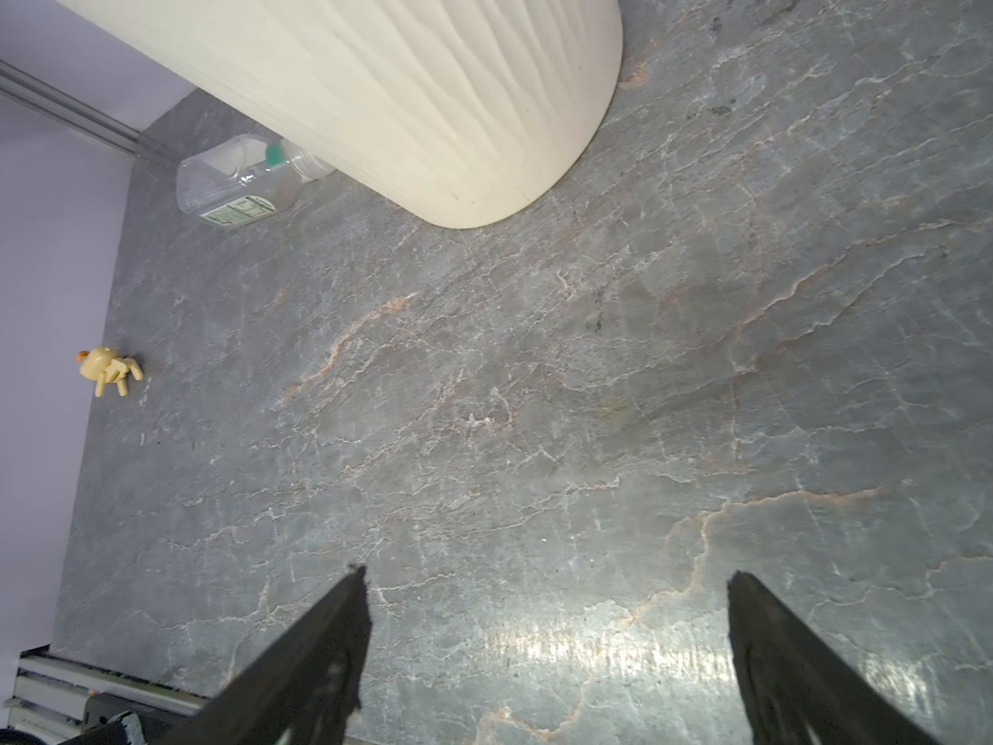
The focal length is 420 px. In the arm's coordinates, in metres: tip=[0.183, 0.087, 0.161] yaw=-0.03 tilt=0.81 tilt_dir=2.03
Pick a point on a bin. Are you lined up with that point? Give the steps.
Bin: pixel (396, 84)
Where the gripper would land, going straight down: (667, 516)
Offset right in the image ~ -0.085 m
Offset up in the image ~ 0.184 m
Image right, in the arm's axes = (cos(yaw), sin(yaw)) = (cos(-0.03), sin(-0.03)) = (1.000, -0.030)
Image up, in the arm's axes = (-sin(yaw), cos(yaw)) = (0.030, 1.000)
Move = offset right * image right + offset up * image up = -0.085 * (1.000, -0.030) + 0.184 * (0.030, 1.000) = (-0.079, 0.187) m
Target = tip + move = (0.183, 0.087) + (-0.079, 0.187) = (0.104, 0.274) m
Length of the move = sqrt((-0.079)**2 + 0.187**2) = 0.203 m
Lined up (within 0.02 m)? 0.203 >= 0.02, so no
